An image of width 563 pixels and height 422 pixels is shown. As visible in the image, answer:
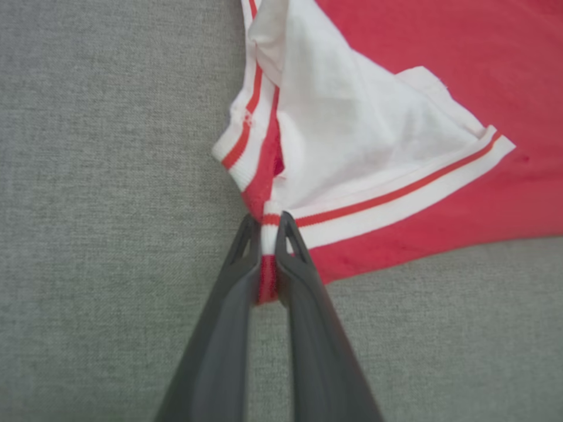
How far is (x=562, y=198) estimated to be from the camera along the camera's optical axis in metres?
0.173

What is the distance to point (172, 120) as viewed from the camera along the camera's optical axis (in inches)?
4.93

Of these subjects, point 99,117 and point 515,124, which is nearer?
point 99,117

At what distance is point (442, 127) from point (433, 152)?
0.039 feet

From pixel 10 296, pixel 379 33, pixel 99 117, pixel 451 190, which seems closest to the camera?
pixel 10 296

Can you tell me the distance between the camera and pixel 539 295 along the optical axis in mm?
156

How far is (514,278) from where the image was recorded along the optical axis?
0.154 m

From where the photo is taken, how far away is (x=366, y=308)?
5.18 inches

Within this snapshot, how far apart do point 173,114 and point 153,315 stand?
3.42 inches

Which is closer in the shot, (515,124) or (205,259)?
(205,259)

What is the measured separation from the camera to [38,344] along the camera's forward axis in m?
0.097

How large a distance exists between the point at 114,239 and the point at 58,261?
0.071 feet

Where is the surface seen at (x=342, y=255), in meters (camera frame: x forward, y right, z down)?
(0.129, 0.027, 0.019)

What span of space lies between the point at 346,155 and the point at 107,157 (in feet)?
0.329

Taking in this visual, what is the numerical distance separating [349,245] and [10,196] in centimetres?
14.2

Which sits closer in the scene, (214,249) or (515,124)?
(214,249)

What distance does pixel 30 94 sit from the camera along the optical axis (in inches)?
4.41

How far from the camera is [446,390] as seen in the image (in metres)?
0.135

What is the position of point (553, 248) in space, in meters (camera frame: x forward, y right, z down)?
(0.166, 0.151, 0.021)

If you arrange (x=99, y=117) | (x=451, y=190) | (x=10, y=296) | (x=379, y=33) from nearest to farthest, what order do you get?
1. (x=10, y=296)
2. (x=99, y=117)
3. (x=451, y=190)
4. (x=379, y=33)

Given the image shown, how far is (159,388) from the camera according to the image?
10.6 cm

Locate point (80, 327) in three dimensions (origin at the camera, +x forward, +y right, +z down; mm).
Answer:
(102, -76, 45)

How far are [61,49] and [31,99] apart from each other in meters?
0.029
